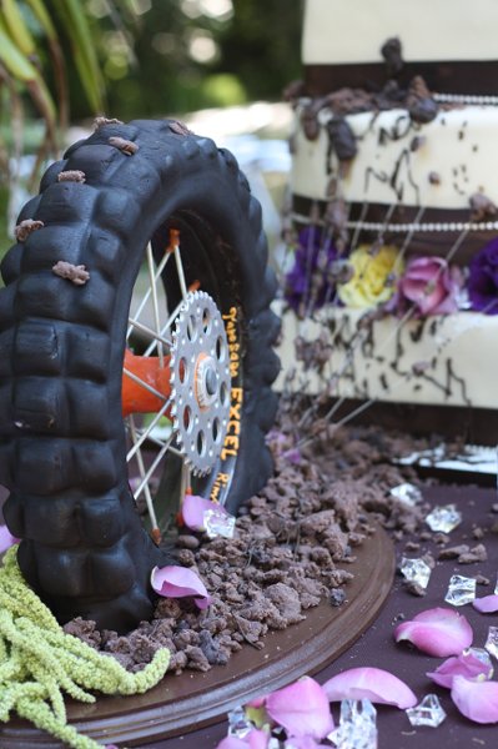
The estimated length of the pink rose petal seen at (x=370, y=687) is 46mm.
The z-distance from the camera to the pink rose petal seen at (x=370, y=687) is 815mm.
